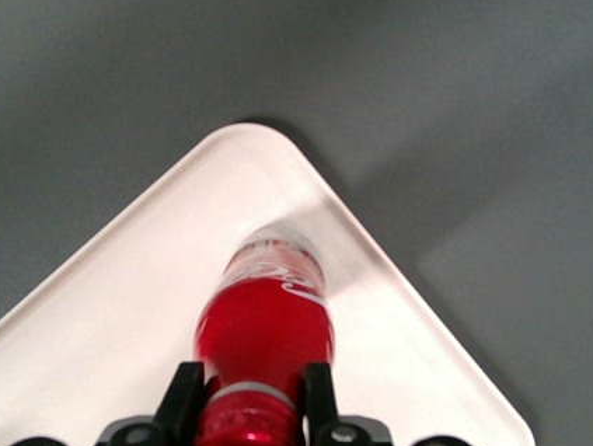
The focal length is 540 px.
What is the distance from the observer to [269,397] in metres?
0.128

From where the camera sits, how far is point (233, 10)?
0.923ft

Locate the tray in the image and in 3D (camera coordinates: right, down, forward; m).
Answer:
(107, 333), at (-0.109, 0.063, 0.309)

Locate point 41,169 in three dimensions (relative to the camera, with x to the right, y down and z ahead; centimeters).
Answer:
(-14.3, -3.0, 29.7)

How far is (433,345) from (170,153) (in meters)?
0.181

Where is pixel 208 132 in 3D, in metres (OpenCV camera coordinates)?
(-0.048, -0.049, 0.292)

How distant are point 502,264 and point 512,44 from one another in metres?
0.118

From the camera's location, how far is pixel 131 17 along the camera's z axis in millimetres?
283

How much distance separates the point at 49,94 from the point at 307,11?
0.148 m

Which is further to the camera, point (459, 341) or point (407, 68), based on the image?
point (459, 341)

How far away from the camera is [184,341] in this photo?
308mm

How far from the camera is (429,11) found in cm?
27.9

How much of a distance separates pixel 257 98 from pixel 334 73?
0.142 feet

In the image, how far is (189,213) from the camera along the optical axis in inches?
11.69

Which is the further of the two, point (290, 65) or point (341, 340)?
point (341, 340)

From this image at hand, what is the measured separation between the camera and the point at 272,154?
29.1cm

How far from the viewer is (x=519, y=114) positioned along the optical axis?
0.941 ft
